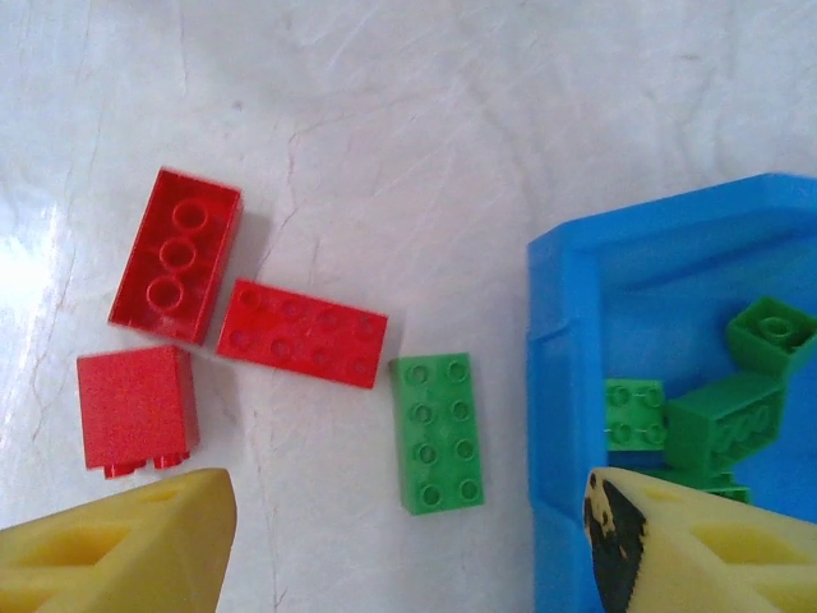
Query: If a laser pointer's dot moved from the flat red brick at column 301, row 333 to the green brick at column 438, row 432 on a screen displaying this picture, would it travel right or left?
Result: Right
Query: Suppose something hits the flat red brick at column 301, row 333 on the side next to the three-stud red brick at column 175, row 272. Does the flat red brick at column 301, row 333 move left or right in the image?
Result: Right
Query: If objects were handed over in order from the top of the image to the bottom, which of the flat red brick at column 301, row 333 or the green brick at column 438, row 432 would be handed over last?
Result: The green brick
